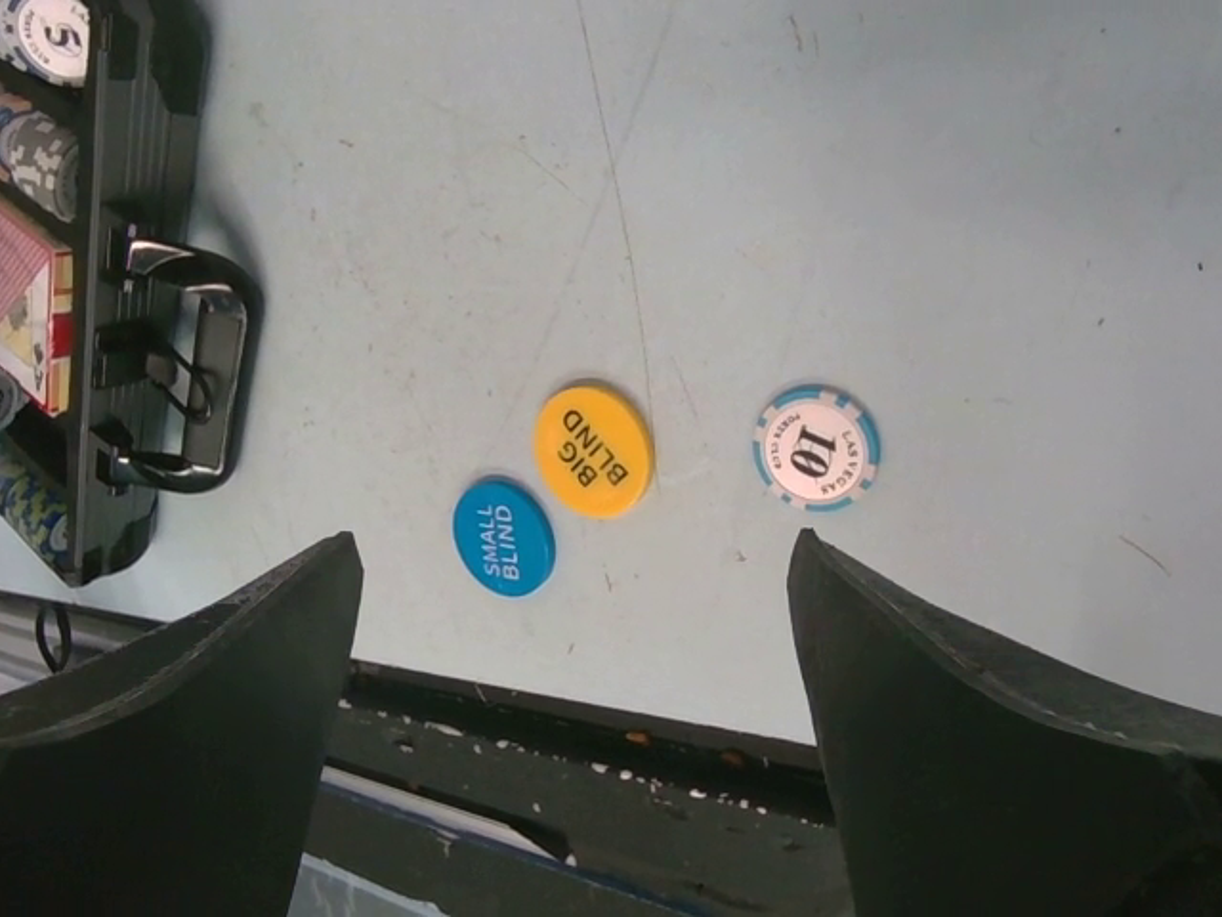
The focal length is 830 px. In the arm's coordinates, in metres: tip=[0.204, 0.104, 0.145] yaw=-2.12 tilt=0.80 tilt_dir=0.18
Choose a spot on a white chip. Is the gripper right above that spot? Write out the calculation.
White chip: at (818, 449)
Where the gripper would land: (818, 399)
Offset right in the image ≈ 0.001 m
Offset up in the image ≈ -0.016 m
Image right, in the arm's axes = (cos(yaw), sin(yaw)) = (cos(-2.12), sin(-2.12)) = (-0.522, -0.853)
Image up, in the arm's axes = (-sin(yaw), cos(yaw)) = (0.853, -0.522)
Move = offset right × image right + offset up × image up = 0.001 × (-0.522, -0.853) + (-0.016) × (0.853, -0.522) = (-0.014, 0.007) m
Target = tip + move = (0.204, 0.104) + (-0.014, 0.007) = (0.190, 0.111) m
Distance to move = √((-0.014)² + 0.007²) = 0.016 m
Lined up (within 0.02 m)? 0.016 < 0.02, so yes
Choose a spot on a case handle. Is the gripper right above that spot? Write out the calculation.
Case handle: at (193, 392)
Where the gripper would land: (818, 399)
Offset right in the image ≈ -0.299 m
Offset up in the image ≈ -0.034 m
Image right, in the arm's axes = (cos(yaw), sin(yaw)) = (cos(-2.12), sin(-2.12)) = (-0.522, -0.853)
Image up, in the arm's axes = (-sin(yaw), cos(yaw)) = (0.853, -0.522)
Move = offset right × image right + offset up × image up = -0.299 × (-0.522, -0.853) + (-0.034) × (0.853, -0.522) = (0.127, 0.273) m
Target = tip + move = (0.204, 0.104) + (0.127, 0.273) = (0.331, 0.377) m
Distance to move = √(0.127² + 0.273²) = 0.301 m
Lined up (within 0.02 m)? 0.301 ≥ 0.02, so no
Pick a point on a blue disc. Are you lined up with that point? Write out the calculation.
Blue disc: at (505, 537)
Where the gripper would land: (818, 399)
Offset right in the image ≈ -0.123 m
Offset up in the image ≈ -0.075 m
Image right, in the arm's axes = (cos(yaw), sin(yaw)) = (cos(-2.12), sin(-2.12)) = (-0.522, -0.853)
Image up, in the arm's axes = (-sin(yaw), cos(yaw)) = (0.853, -0.522)
Move = offset right × image right + offset up × image up = -0.123 × (-0.522, -0.853) + (-0.075) × (0.853, -0.522) = (0.000, 0.144) m
Target = tip + move = (0.204, 0.104) + (0.000, 0.144) = (0.204, 0.248) m
Distance to move = √(0.000² + 0.144²) = 0.144 m
Lined up (within 0.02 m)? 0.144 ≥ 0.02, so no
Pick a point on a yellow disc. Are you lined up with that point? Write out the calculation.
Yellow disc: at (594, 449)
Where the gripper would land: (818, 399)
Offset right in the image ≈ -0.079 m
Offset up in the image ≈ -0.030 m
Image right, in the arm's axes = (cos(yaw), sin(yaw)) = (cos(-2.12), sin(-2.12)) = (-0.522, -0.853)
Image up, in the arm's axes = (-sin(yaw), cos(yaw)) = (0.853, -0.522)
Move = offset right × image right + offset up × image up = -0.079 × (-0.522, -0.853) + (-0.030) × (0.853, -0.522) = (0.016, 0.083) m
Target = tip + move = (0.204, 0.104) + (0.016, 0.083) = (0.220, 0.187) m
Distance to move = √(0.016² + 0.083²) = 0.085 m
Lined up (within 0.02 m)? 0.085 ≥ 0.02, so no
